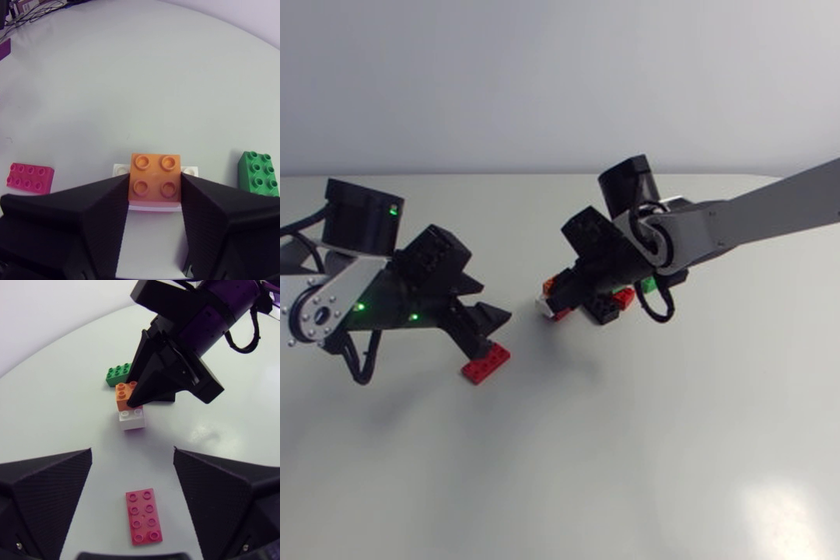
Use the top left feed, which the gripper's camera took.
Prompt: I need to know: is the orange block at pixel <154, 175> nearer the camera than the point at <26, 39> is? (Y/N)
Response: Y.

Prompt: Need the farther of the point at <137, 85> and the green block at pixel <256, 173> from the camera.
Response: The point at <137, 85>, I'd say.

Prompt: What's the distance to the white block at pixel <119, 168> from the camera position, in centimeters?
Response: Depth: 13.5 cm.

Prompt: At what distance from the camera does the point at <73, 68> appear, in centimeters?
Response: Somewhere near 28.0 cm.

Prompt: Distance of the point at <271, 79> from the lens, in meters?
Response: Maybe 0.232 m.

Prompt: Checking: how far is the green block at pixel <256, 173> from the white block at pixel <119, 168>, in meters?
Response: Somewhere around 0.118 m.

